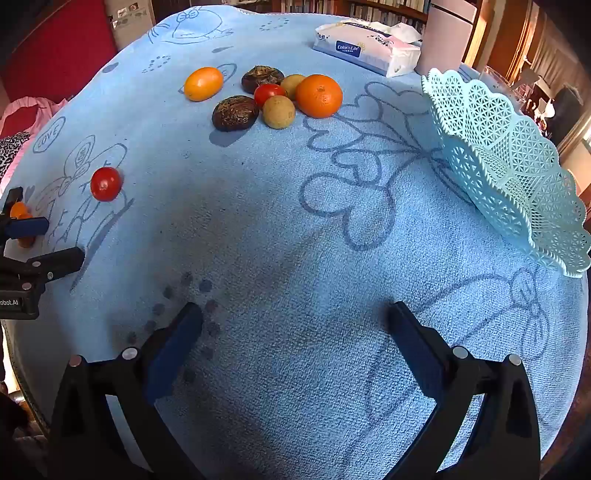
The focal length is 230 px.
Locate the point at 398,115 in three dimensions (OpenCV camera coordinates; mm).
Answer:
(98, -117, 169)

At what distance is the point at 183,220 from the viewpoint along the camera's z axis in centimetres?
12.8

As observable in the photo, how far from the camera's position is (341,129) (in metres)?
0.159

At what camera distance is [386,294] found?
10.8 cm

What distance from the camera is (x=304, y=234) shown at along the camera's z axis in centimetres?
12.3

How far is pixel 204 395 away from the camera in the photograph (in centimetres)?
8.6

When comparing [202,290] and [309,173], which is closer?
[202,290]

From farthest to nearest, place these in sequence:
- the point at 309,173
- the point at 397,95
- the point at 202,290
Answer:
the point at 397,95
the point at 309,173
the point at 202,290

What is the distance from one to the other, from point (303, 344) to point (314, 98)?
0.166 m

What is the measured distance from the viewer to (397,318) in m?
0.095

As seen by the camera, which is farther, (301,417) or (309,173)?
(309,173)

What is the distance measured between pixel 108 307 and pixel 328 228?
142 mm

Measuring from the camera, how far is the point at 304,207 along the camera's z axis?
13.0cm

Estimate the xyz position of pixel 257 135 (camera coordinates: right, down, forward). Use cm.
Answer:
(-2.7, -8.1, 15.9)

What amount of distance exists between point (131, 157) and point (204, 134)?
0.246 ft

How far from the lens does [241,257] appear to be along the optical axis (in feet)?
0.387

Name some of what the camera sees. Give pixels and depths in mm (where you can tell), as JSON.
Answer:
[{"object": "lacy blue basket", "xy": [509, 166]}, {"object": "pale cylindrical container", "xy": [447, 33]}, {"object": "yellow-orange fruit", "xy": [203, 83], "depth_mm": 169}, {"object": "tissue pack", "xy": [365, 48]}]

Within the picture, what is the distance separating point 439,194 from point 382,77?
17.3 cm
